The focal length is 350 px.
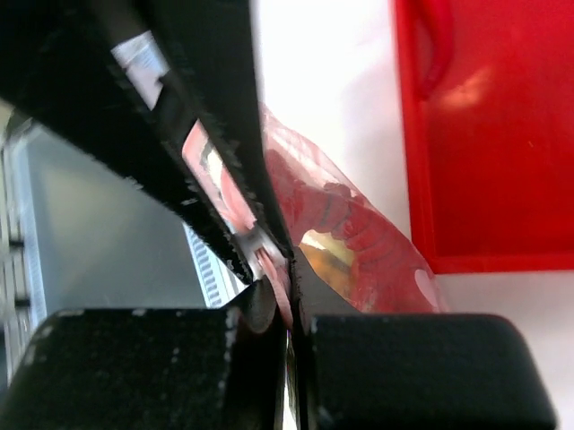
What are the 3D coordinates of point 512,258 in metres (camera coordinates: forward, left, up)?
(0.306, -0.195, -0.036)

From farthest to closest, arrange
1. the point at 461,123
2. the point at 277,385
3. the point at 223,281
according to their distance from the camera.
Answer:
1. the point at 223,281
2. the point at 461,123
3. the point at 277,385

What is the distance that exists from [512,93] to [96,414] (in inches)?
18.86

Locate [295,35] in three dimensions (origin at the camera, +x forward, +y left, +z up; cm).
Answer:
(52.3, -0.7, 27.4)

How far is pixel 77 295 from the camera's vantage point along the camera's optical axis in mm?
614

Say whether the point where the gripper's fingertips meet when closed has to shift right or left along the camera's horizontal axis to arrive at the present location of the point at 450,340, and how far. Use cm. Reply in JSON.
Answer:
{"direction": "right", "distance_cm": 1.6}

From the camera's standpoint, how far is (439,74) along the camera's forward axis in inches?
16.91

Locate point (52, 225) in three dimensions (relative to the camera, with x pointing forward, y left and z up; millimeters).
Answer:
(670, 461, -15)

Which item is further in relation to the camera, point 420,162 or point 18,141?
point 18,141

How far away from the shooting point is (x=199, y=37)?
0.202ft

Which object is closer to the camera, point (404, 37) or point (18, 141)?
point (404, 37)

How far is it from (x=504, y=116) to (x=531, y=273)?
177 millimetres

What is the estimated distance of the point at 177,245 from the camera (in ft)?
1.799

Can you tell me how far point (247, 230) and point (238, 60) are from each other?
4.8cm

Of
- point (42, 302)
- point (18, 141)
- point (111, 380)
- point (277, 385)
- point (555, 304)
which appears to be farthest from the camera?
point (18, 141)

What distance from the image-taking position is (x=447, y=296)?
15.33 inches

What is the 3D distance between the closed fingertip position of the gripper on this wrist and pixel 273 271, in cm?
3.9

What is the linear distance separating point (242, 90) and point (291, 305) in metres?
0.053

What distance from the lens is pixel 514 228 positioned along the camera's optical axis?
371mm

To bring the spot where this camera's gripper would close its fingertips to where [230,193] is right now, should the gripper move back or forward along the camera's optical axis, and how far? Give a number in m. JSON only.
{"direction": "back", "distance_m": 0.057}

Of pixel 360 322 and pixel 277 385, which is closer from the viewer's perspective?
pixel 360 322

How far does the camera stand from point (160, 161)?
0.243ft

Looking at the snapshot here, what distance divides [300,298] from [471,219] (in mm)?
358

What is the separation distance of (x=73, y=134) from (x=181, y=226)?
1.674 feet

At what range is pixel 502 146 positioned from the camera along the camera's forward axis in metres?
0.389

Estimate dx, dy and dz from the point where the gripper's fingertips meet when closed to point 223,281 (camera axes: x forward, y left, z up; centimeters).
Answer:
(35.8, 9.6, -7.6)

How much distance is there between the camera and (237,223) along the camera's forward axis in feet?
0.319
